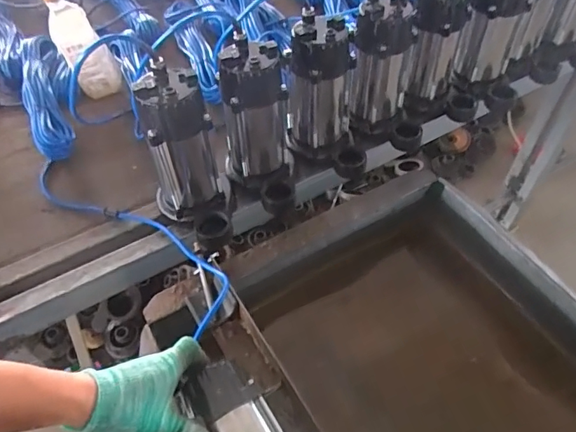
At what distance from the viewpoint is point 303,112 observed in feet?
2.513

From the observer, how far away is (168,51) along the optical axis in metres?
1.057

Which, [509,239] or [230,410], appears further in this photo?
[509,239]

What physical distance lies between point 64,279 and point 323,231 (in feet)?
1.298

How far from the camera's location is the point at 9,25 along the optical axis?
1.070 metres

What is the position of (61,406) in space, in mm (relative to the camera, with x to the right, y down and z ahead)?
(-194, 164, 406)

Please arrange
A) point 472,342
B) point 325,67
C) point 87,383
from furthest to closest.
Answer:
point 472,342
point 325,67
point 87,383

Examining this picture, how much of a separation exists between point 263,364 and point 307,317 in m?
0.199

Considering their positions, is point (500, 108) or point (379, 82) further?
point (500, 108)

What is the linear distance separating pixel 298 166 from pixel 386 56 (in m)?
0.228

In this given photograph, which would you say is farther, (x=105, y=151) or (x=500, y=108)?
(x=500, y=108)

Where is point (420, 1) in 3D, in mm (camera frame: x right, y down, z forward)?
(216, -350, 771)

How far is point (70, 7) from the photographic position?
33.44 inches

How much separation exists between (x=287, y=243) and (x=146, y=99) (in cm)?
29.8

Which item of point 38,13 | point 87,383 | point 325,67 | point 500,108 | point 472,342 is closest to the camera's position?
point 87,383

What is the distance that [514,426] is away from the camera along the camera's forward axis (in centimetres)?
73.1

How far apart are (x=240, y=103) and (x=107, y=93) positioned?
15.89 inches

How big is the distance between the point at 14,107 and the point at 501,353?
0.978 metres

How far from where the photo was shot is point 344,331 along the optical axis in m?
0.803

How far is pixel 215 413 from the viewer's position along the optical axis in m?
0.496

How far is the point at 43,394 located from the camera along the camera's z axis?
0.401 m

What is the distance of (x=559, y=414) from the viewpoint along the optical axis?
2.355 feet

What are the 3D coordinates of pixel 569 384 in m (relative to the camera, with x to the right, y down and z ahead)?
(0.432, 0.258, 0.726)
